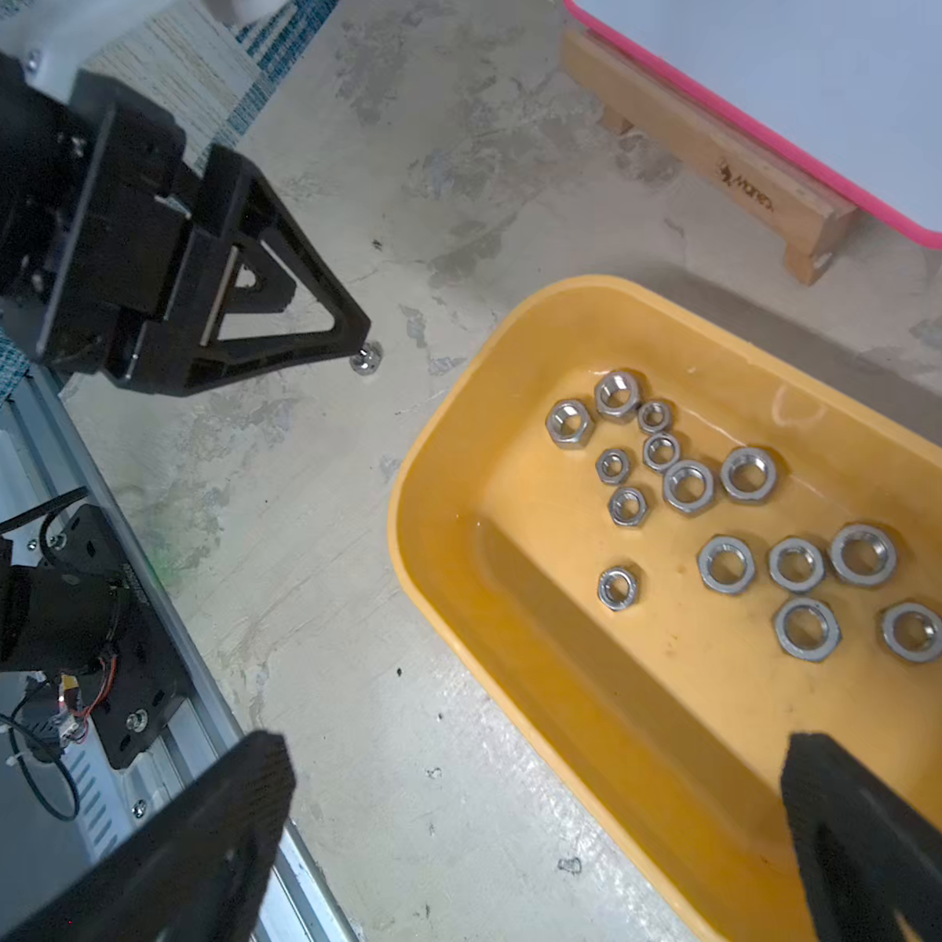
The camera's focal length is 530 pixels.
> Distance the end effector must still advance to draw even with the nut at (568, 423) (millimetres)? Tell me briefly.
That'd be 218 mm.
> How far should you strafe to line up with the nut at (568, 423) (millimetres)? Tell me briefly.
That's 16 mm right.
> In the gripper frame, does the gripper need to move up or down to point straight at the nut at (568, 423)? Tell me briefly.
It's down in the gripper's frame.
